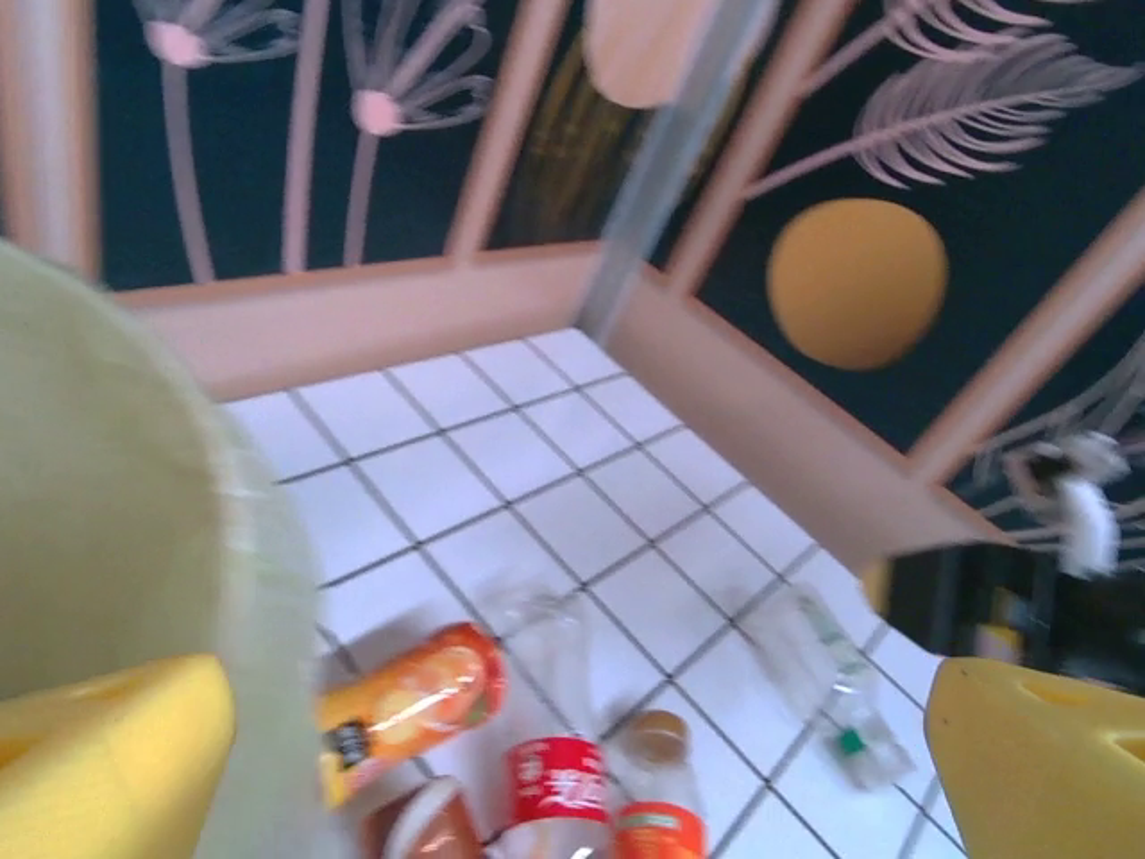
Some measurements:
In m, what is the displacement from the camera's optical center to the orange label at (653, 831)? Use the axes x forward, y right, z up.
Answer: (0.398, 0.048, -0.225)
